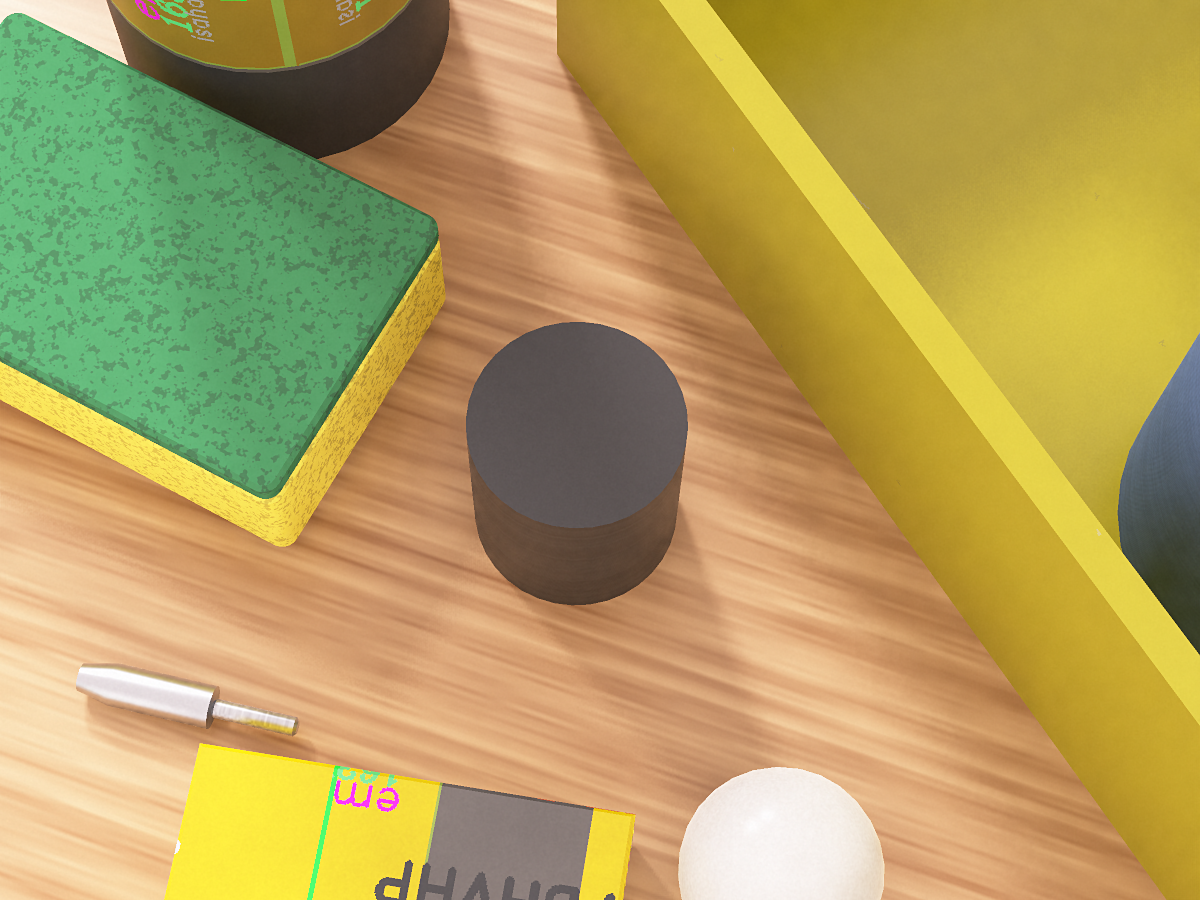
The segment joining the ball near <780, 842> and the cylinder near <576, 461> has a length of 8.2 cm.
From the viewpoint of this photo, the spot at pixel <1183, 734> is 42.0 cm away.
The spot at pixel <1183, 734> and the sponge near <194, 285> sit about 21.4 cm from each other.
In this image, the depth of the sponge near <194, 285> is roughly 48.1 cm.
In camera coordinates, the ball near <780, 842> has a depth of 43.8 cm.
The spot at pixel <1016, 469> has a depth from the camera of 42.7 cm.
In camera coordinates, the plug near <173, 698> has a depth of 47.8 cm.
